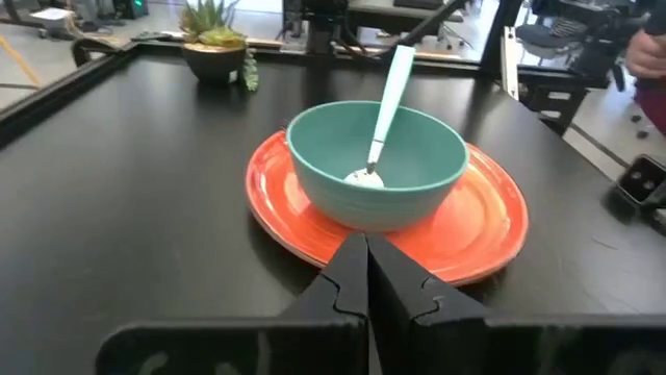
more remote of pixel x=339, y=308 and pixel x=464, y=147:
Pixel x=464, y=147
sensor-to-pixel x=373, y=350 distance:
22.1 centimetres
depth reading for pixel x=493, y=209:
31.6 centimetres
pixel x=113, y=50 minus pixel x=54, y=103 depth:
14.4 centimetres
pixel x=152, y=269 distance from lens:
25.8 centimetres
